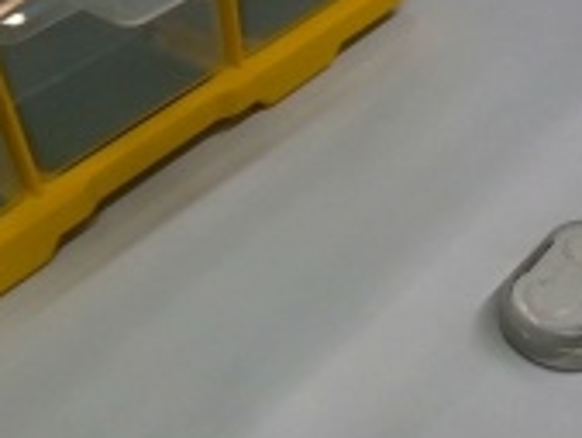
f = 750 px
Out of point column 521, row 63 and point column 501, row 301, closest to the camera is point column 501, row 301.
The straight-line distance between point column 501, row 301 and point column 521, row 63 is 7 inches.
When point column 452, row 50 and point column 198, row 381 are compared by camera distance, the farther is point column 452, row 50.
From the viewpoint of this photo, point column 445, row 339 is 11 inches away.
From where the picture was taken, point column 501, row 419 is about 10 inches away.
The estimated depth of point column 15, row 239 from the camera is 12 inches.
